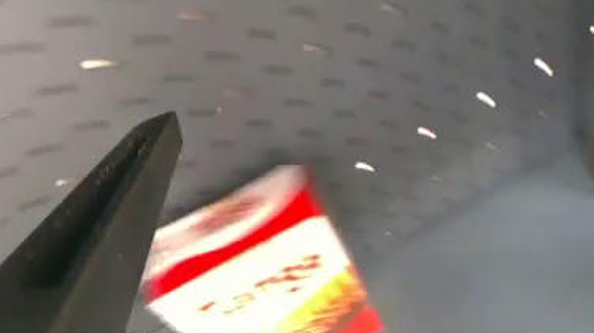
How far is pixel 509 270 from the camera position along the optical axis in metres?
0.39

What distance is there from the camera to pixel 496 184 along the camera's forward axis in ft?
1.38

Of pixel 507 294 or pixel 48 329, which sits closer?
pixel 48 329

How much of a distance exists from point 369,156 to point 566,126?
18.0 centimetres

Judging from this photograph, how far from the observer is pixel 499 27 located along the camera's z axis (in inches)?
12.97

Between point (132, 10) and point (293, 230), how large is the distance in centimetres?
14.0

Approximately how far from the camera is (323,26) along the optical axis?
0.29 meters

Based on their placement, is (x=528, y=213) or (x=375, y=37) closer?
(x=375, y=37)

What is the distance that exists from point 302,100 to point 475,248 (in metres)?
0.20

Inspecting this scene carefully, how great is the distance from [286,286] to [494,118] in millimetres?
197

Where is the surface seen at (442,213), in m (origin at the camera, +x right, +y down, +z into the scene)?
(0.120, 0.039, 0.418)

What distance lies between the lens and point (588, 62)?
0.38 metres

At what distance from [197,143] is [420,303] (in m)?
0.21

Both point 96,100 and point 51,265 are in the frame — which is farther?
point 96,100

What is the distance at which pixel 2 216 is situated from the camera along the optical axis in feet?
0.94

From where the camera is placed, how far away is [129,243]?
4.14 inches

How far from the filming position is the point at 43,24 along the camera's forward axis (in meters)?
0.24

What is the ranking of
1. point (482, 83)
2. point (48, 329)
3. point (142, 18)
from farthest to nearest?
point (482, 83) > point (142, 18) > point (48, 329)

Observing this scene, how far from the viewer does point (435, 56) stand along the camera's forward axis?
326 mm

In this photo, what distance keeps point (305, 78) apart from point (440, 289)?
203 millimetres

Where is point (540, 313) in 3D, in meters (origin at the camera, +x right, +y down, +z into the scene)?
(0.177, 0.107, 0.361)

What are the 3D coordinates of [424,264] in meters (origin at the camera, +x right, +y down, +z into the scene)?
(0.103, 0.079, 0.409)

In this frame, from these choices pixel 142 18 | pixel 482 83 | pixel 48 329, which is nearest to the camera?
pixel 48 329
